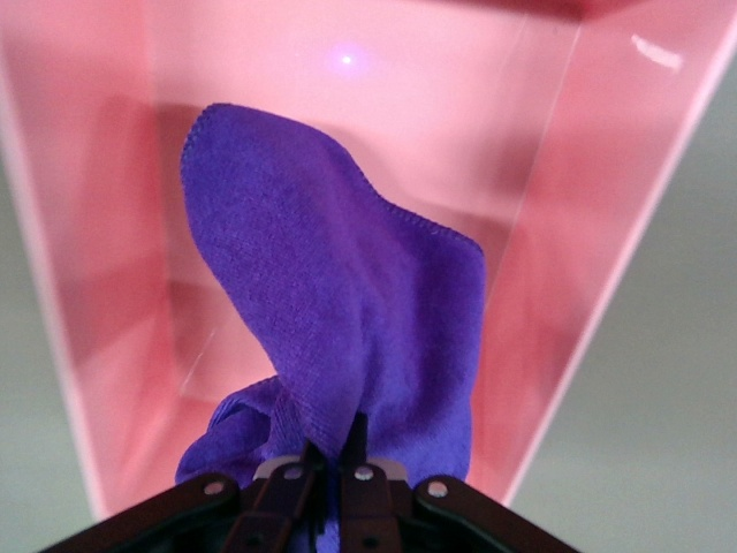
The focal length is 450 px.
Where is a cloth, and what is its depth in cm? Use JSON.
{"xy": [359, 294], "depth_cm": 16.2}
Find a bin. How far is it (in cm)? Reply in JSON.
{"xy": [527, 123], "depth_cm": 25.1}
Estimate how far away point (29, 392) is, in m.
0.342
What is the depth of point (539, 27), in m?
0.227
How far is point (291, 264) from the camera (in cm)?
15.3
